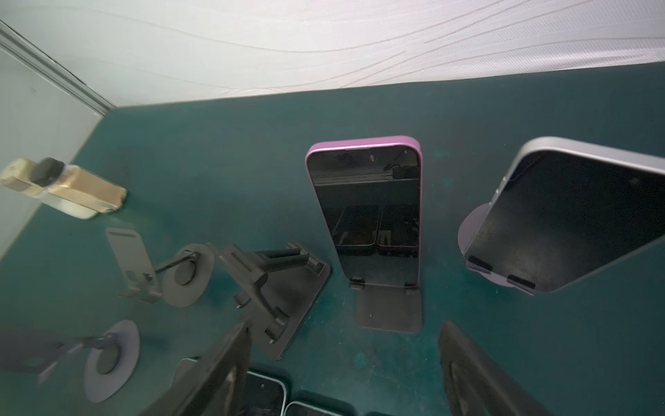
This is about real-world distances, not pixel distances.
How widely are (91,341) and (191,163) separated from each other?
0.279 metres

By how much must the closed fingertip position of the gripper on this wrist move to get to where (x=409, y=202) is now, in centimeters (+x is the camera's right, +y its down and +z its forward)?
(4.3, -4.9, 5.7)

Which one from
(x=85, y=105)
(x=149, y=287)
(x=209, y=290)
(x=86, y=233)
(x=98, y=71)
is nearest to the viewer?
(x=149, y=287)

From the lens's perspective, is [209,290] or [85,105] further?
[85,105]

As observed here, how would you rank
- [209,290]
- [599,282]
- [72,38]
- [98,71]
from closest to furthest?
1. [599,282]
2. [209,290]
3. [72,38]
4. [98,71]

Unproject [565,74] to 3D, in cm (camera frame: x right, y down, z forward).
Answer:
(30.6, -16.5, 32.4)

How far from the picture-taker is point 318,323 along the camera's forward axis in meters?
0.266

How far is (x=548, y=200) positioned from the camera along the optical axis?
0.423 feet

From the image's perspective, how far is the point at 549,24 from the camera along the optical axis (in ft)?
0.992

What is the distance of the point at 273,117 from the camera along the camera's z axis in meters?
0.442

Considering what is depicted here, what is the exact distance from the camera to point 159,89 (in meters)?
0.549

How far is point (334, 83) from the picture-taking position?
0.438m

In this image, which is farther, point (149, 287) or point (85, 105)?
point (85, 105)

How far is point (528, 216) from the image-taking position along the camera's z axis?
0.145 metres

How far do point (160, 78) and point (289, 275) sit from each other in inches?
20.96

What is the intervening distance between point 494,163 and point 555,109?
11.1 cm

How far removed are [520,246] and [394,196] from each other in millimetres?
103

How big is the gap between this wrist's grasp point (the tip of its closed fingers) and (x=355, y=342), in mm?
180

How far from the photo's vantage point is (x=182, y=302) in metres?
0.320

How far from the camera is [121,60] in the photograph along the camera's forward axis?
496 mm

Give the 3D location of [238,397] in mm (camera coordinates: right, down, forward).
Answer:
(-39, 67, 85)

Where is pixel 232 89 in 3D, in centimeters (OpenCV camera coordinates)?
(-24.3, -22.3, 50.1)

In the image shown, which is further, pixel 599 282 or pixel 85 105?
pixel 85 105

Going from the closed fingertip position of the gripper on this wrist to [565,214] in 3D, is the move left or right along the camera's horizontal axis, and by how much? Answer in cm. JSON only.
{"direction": "right", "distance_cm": 12.4}

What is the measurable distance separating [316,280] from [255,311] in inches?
3.28

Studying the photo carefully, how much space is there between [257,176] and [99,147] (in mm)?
474

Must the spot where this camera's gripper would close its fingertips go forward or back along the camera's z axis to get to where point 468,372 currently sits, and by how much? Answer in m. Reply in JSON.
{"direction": "back", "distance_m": 0.021}
